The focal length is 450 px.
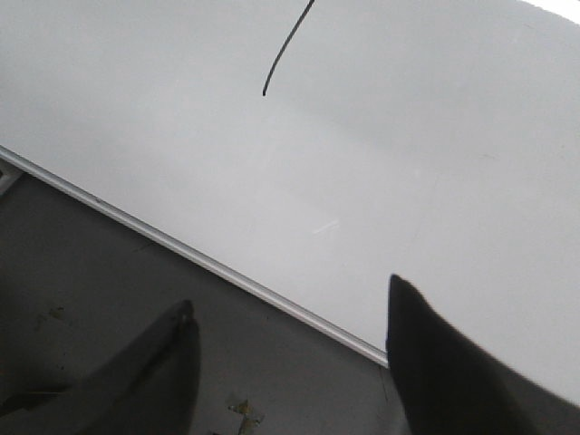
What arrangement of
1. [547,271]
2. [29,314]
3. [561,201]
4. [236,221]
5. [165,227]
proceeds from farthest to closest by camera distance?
[29,314]
[165,227]
[236,221]
[547,271]
[561,201]

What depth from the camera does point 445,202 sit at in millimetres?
405

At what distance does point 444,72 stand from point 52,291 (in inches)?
45.77

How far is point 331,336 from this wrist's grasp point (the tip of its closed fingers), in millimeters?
411

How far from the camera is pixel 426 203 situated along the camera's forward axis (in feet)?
1.351

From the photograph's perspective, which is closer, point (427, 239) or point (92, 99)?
point (427, 239)

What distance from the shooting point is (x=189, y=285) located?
121.9cm

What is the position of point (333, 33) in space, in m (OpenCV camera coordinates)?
(0.039, -0.147, 0.382)

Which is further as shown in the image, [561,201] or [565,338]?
[565,338]

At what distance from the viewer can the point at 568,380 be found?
1.411 feet

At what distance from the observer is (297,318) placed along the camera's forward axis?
51.6cm

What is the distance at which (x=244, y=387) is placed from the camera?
1.116 metres

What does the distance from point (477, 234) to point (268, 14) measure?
27.0cm

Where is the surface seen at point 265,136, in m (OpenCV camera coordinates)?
(-0.021, -0.070, 0.444)

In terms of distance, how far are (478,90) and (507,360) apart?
269 mm

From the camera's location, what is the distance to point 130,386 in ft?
0.243

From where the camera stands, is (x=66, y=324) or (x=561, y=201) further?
(x=66, y=324)

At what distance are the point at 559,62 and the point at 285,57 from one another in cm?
21.7

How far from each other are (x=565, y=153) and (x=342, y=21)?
0.682 feet

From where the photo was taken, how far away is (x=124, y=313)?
1.178 meters

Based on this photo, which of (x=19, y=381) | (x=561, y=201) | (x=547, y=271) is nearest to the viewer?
(x=561, y=201)

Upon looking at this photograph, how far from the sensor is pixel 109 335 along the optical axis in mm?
1149

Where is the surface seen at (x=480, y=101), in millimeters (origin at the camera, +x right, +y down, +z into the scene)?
(156, -85, 362)

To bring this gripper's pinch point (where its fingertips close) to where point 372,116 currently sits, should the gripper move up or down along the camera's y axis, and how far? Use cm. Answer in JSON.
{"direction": "up", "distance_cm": 11.3}

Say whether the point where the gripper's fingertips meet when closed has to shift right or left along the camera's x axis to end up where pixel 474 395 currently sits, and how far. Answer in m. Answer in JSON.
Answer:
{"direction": "right", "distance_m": 0.026}

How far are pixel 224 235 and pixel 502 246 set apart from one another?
0.941ft

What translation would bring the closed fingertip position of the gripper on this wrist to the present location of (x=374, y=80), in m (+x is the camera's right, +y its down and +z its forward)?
(0.072, -0.141, 0.268)
